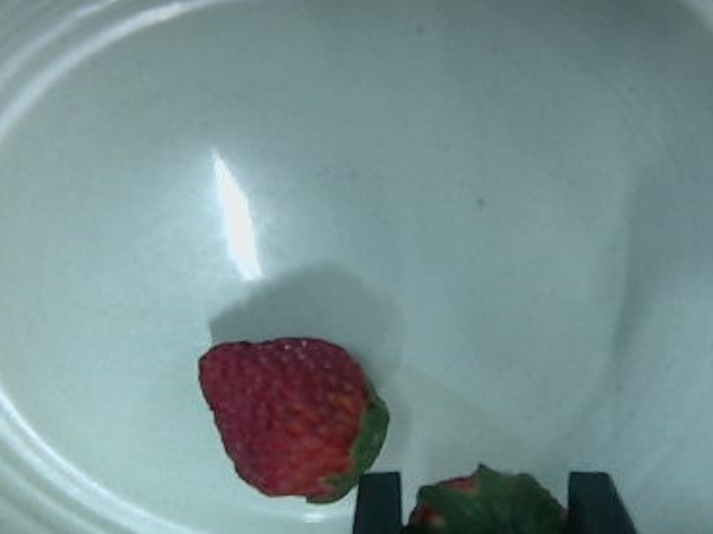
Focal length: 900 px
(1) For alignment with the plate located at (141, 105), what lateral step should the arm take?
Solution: Left by 6.0 cm.
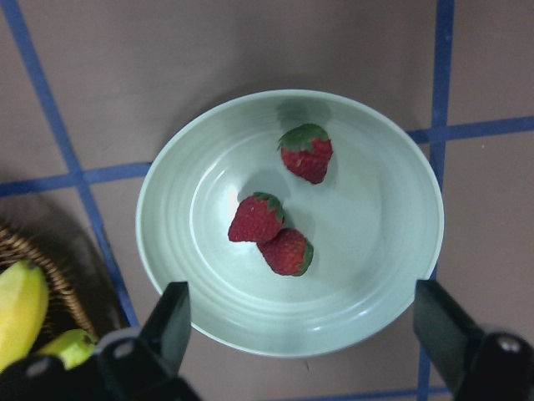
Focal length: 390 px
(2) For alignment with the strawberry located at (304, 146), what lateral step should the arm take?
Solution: Right by 0.5 cm.
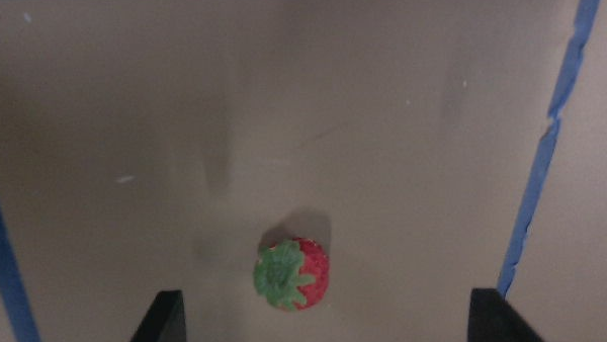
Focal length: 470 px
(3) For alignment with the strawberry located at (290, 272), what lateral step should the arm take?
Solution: Left by 1.2 cm.
